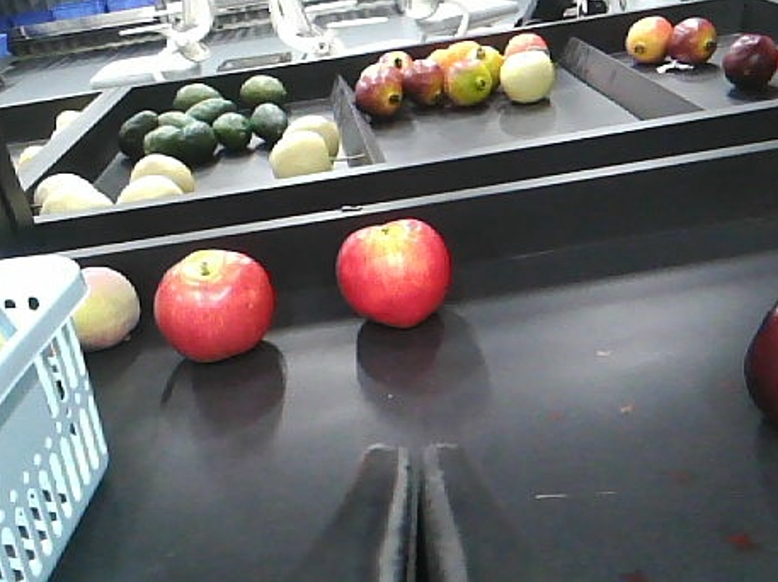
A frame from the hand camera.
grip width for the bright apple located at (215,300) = 9.8 centimetres
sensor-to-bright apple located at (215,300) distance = 69.2 centimetres
